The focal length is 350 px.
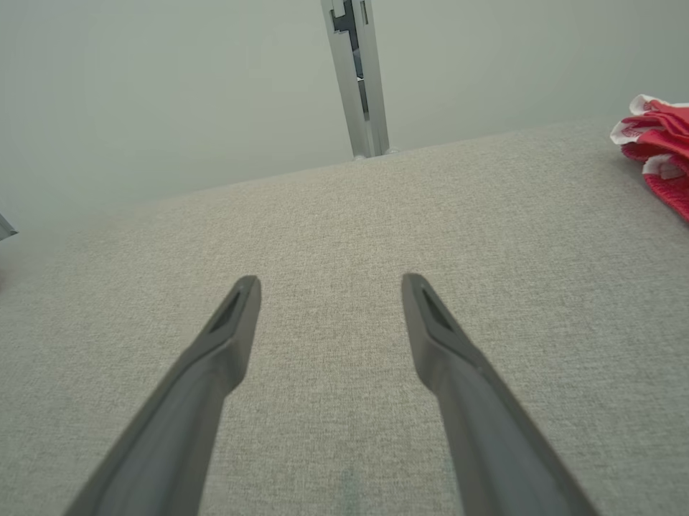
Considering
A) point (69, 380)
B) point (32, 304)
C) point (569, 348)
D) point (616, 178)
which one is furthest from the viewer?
point (32, 304)

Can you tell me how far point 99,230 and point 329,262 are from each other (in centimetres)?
33.8

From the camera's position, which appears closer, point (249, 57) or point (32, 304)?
point (32, 304)

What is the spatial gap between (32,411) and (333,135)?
0.648m

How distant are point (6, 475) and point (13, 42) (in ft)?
2.711

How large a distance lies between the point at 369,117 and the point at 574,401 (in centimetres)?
64.3

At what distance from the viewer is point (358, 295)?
23.9 centimetres

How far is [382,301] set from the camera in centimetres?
23.1

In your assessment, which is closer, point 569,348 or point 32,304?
point 569,348

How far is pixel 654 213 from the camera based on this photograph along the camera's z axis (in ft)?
0.823

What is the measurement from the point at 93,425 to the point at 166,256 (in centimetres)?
16.4

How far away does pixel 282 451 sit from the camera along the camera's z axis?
17.4cm

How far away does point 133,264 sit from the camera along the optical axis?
0.329 metres

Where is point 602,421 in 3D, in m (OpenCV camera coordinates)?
(0.114, 0.072, 0.161)

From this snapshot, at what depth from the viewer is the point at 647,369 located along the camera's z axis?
6.82 inches

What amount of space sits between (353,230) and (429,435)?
0.171m

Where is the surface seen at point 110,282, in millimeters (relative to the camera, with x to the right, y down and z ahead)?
(-221, 23, 315)

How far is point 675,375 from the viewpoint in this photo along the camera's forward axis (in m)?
0.169

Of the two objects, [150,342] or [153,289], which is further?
[153,289]

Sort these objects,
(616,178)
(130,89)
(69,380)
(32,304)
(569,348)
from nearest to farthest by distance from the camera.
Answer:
(569,348)
(69,380)
(616,178)
(32,304)
(130,89)

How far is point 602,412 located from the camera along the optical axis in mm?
164

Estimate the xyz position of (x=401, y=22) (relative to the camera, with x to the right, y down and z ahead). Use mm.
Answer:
(96, -399, 596)

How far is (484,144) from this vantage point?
40.0cm
